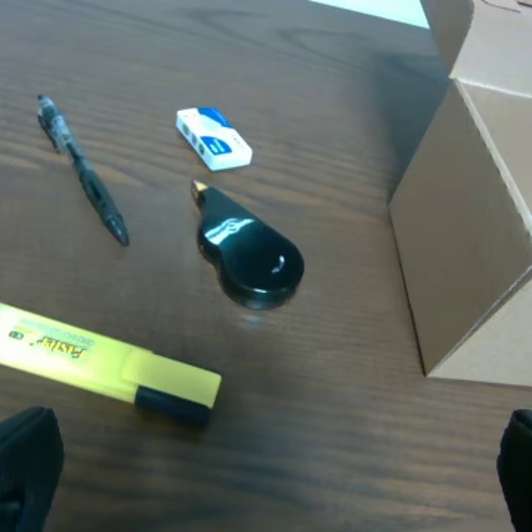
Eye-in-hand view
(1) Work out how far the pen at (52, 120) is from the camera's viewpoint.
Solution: About 30.7cm.
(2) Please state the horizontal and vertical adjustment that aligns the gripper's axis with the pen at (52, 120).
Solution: 14.5cm to the left and 2.2cm up.
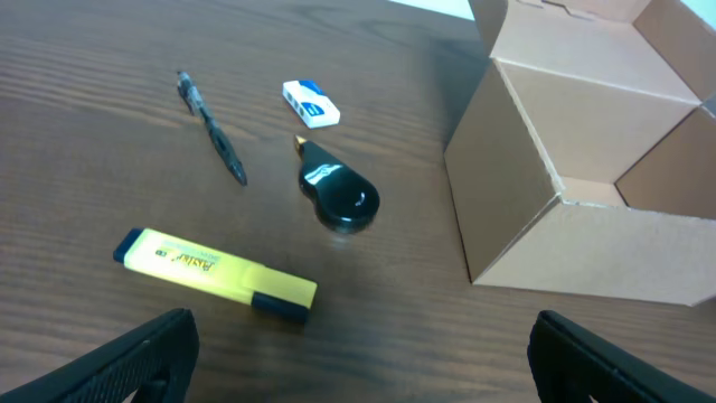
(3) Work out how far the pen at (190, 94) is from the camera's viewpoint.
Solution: About 30.3cm.
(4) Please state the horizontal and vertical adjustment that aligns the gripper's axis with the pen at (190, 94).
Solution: 14.3cm to the left and 2.0cm up.
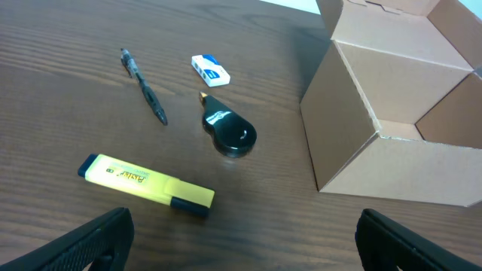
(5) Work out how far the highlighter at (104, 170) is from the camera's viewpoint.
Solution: About 20.6cm.
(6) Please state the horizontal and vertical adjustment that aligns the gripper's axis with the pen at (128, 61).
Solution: 14.5cm to the left and 2.2cm up.
